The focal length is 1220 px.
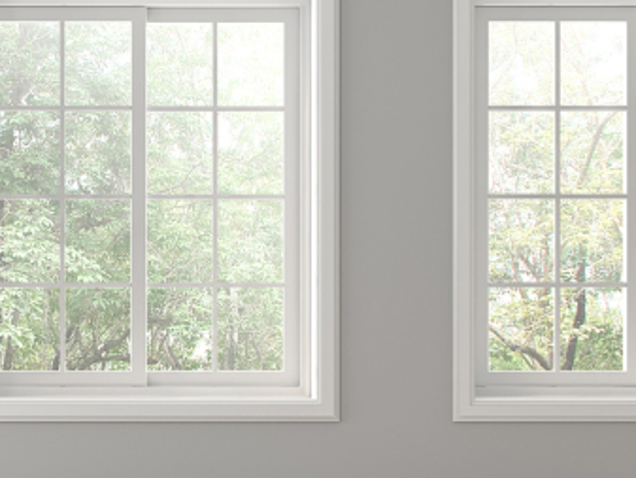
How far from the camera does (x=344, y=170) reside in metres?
4.74

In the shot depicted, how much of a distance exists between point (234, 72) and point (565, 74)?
1323 millimetres

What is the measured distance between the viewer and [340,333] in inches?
186

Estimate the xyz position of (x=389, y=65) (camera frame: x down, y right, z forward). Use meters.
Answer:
(-0.66, 0.26, 4.78)

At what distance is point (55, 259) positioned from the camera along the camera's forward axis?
188 inches

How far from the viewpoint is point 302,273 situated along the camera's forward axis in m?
4.90

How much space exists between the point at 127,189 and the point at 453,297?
4.40ft

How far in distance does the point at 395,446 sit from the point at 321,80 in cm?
143

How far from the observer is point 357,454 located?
4.73m

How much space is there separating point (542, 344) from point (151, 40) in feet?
6.51

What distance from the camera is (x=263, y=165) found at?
4.93 metres

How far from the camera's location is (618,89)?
16.9 feet

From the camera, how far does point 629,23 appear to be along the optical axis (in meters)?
5.13

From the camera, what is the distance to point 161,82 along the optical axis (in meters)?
4.86

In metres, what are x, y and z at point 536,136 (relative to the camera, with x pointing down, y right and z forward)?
(-0.41, 0.86, 5.09)

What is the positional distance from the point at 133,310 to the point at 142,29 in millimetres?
1119

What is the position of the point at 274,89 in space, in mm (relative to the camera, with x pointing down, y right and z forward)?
(-596, -181, 4929)

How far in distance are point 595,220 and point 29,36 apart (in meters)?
2.38
